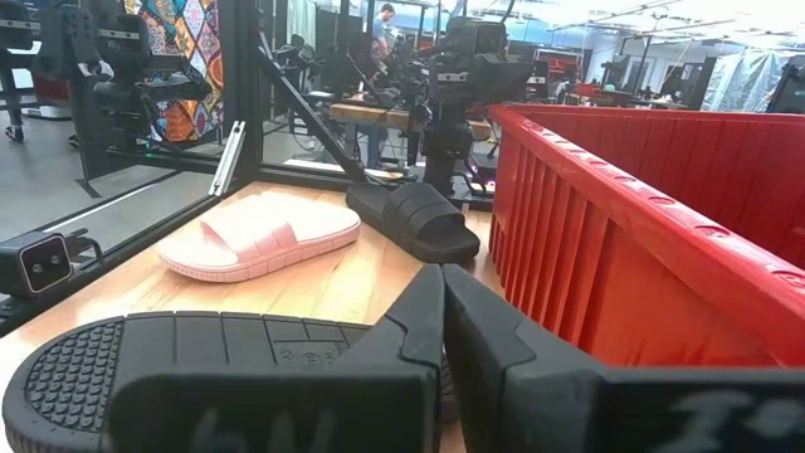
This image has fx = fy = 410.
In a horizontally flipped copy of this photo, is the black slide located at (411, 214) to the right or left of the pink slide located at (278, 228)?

left

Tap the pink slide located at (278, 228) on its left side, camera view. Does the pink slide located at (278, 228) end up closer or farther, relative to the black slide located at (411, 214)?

closer

